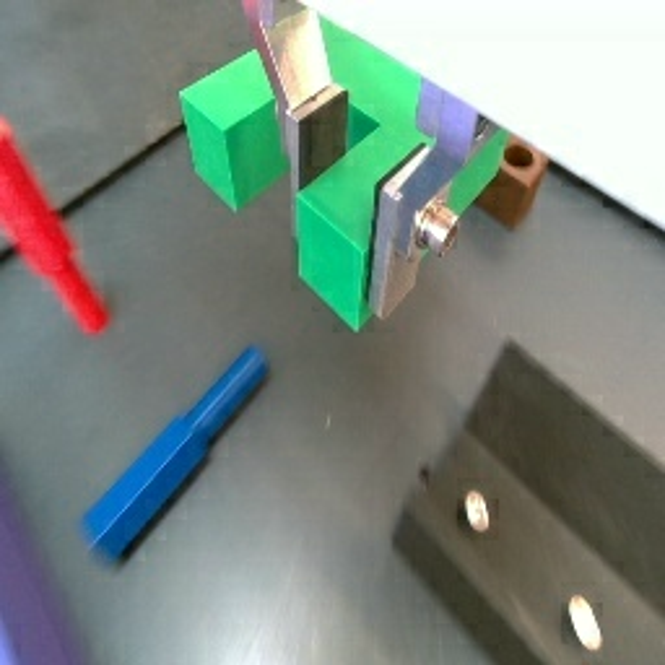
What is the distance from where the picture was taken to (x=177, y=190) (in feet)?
0.978

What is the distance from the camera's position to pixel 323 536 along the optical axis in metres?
0.192

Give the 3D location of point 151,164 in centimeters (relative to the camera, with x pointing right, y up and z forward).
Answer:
(-13.3, 9.9, 31.1)

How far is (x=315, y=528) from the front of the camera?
194mm

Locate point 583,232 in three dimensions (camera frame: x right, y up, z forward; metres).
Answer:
(0.174, 0.052, 0.271)

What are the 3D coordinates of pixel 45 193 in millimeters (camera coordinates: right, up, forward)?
(-192, 73, 277)

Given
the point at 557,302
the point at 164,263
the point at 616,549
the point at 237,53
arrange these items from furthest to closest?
the point at 237,53
the point at 164,263
the point at 557,302
the point at 616,549

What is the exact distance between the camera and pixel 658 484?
0.165m

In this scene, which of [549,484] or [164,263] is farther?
[164,263]

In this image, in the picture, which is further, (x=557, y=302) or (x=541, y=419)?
(x=557, y=302)

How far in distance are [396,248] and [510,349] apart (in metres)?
0.095

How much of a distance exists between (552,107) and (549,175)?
0.896 feet

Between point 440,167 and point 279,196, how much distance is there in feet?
0.659

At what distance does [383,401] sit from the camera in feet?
0.726

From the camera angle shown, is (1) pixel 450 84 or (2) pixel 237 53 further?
(2) pixel 237 53

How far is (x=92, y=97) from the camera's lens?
287 mm

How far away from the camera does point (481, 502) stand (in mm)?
184

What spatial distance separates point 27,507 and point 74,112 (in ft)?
0.658

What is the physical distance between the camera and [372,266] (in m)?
0.143

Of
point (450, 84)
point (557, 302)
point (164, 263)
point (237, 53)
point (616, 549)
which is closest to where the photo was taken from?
point (450, 84)

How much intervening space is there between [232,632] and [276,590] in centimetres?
2.2

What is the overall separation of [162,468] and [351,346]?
11.2cm

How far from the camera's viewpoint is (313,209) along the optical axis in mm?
145
